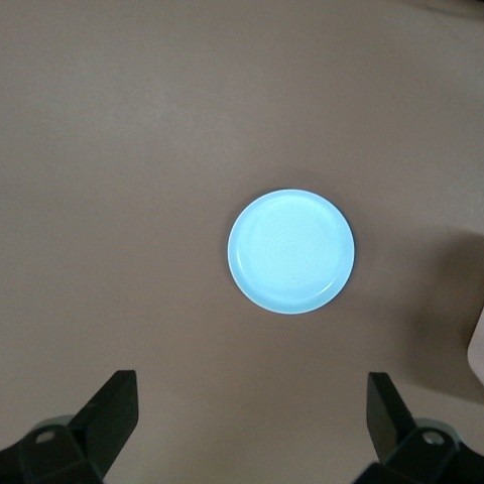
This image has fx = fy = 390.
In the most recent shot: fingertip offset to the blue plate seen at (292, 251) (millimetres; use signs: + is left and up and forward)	-33, +17, +427
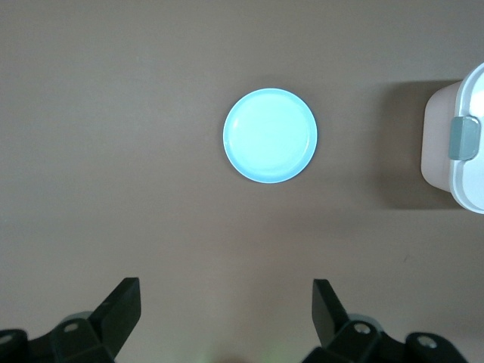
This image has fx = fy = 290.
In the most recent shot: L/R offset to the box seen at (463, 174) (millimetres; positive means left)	-343
